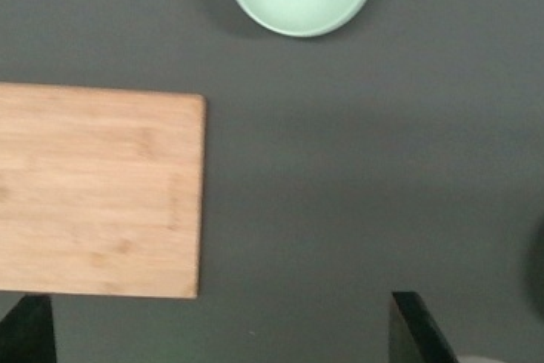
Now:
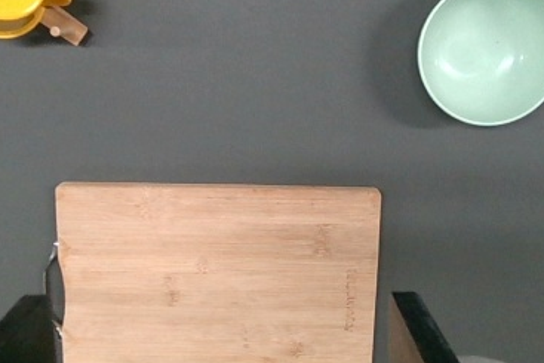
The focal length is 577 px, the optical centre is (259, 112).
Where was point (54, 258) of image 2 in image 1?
out of view
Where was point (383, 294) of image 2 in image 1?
[209, 198]
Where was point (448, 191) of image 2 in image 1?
[271, 101]
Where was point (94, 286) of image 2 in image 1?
out of view
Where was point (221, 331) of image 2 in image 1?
[50, 226]
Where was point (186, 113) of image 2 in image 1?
[10, 12]
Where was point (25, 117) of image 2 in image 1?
out of view
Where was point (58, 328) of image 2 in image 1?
out of view
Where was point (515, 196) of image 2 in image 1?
[336, 108]
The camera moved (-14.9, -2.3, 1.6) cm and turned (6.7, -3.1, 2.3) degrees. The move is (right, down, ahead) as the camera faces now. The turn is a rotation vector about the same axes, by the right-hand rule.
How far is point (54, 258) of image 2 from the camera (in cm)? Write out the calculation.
In image 1: out of view, so can't triangulate
Depth ≈ 60.7 cm
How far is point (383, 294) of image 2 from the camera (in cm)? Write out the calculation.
In image 1: (209, 198)
Lens distortion: small
Corrected for the turn = (209, 198) rotated by (-6.7, 3.1, -2.3) degrees = (244, 270)
Parallax in x = 244 − 383 = -139 px
Pixels from centre = 244 − 259 = -15 px
Depth = (focal length × move right − pixels from centre × move ahead) ÷ parallax = (577 × (-14.9) − (-15) × 1.6) ÷ (-139) = (-8597.3 − (-24)) ÷ (-139) = -8573.3 ÷ (-139) = 61.7 cm
